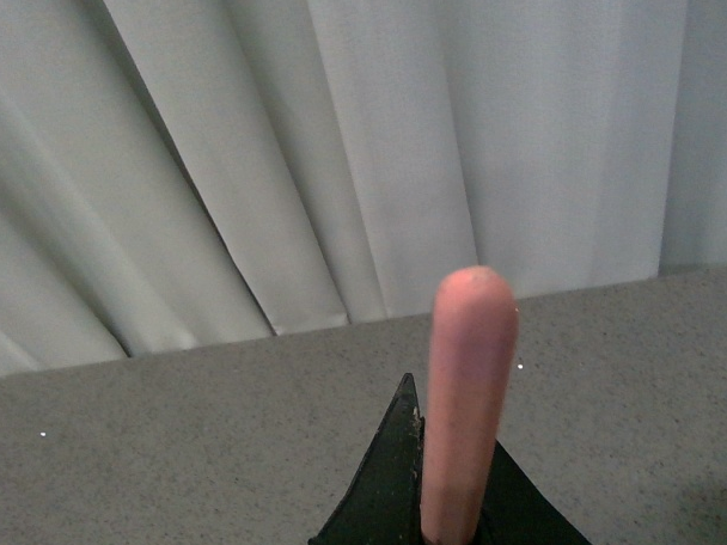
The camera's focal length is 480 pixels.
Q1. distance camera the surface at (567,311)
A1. 44.1cm.

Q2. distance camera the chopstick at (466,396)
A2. 5.4cm.

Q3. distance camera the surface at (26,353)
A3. 56.3cm.

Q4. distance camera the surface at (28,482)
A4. 45.0cm.

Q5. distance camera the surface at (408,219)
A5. 40.6cm.

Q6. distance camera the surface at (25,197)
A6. 45.4cm.

